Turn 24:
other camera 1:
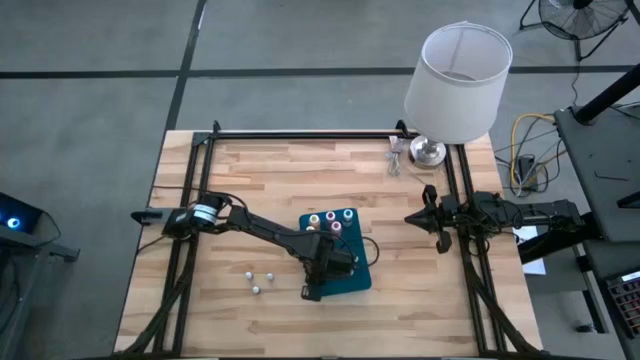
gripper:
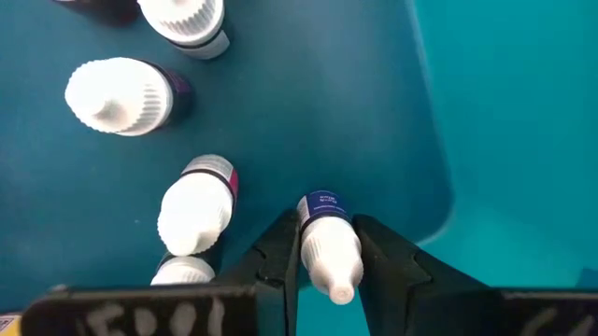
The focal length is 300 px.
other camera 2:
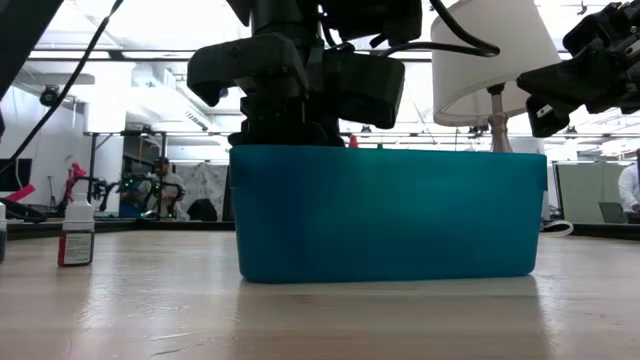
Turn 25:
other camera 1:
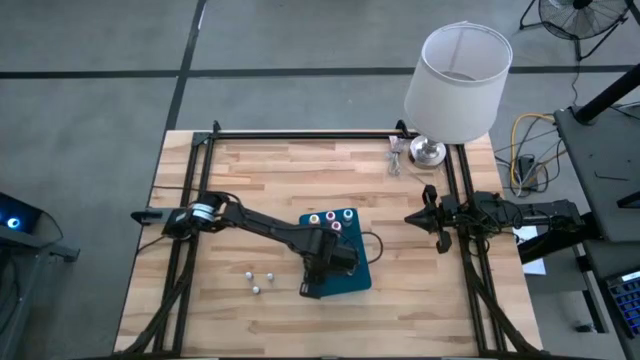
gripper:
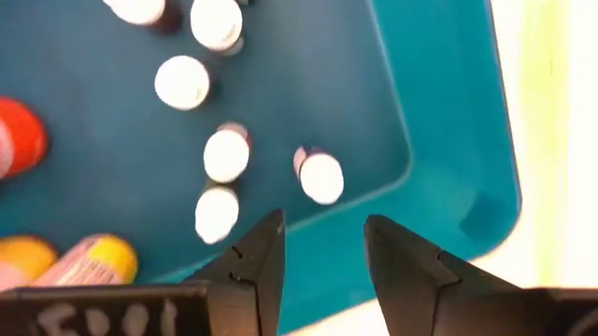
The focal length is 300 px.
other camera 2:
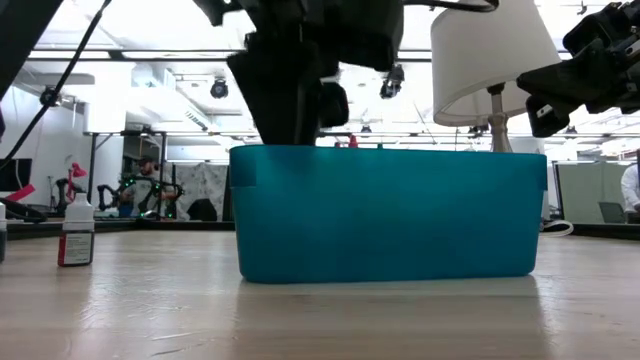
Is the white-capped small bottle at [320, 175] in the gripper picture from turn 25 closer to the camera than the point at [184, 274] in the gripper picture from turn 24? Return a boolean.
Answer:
False
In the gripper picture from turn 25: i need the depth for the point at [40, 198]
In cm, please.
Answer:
15.1
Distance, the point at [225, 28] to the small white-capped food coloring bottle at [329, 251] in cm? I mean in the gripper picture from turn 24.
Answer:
7.7
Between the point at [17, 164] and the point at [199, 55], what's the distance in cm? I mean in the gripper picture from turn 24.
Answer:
7.2
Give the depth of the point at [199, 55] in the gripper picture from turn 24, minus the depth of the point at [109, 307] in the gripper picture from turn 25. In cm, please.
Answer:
5.4
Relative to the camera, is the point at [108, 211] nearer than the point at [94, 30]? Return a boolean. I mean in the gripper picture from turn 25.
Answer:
False
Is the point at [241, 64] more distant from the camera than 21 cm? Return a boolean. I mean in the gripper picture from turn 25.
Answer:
False
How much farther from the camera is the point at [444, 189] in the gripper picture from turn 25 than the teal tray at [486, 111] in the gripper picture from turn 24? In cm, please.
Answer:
4.7
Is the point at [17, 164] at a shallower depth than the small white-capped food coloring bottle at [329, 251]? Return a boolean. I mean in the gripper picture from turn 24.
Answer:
False
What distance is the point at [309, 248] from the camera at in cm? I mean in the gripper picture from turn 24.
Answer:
8.2
